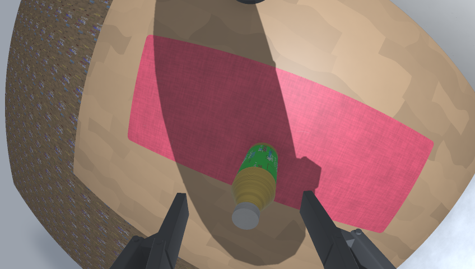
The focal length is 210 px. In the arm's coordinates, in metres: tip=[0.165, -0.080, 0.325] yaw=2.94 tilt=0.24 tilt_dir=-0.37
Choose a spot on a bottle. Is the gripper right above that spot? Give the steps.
Bottle: at (254, 185)
Where the gripper would land: (266, 134)
Offset right in the picture: about -0.003 m
Offset up in the picture: about -0.024 m
Picture right, in the arm's axes = (cos(yaw), sin(yaw)) = (cos(2.94), sin(2.94)) = (-0.980, 0.200)
Picture up, in the arm's axes = (-sin(yaw), cos(yaw)) = (-0.200, -0.980)
Move = offset right * picture right + offset up * picture up = -0.003 * (-0.980, 0.200) + (-0.024) * (-0.200, -0.980) = (0.008, 0.023) m
New position = tip + move = (0.165, -0.080) + (0.008, 0.023) = (0.173, -0.057) m
Length of the move = sqrt(0.008^2 + 0.023^2) = 0.024 m
Lined up (within 0.02 m)? 0.024 >= 0.02, so no
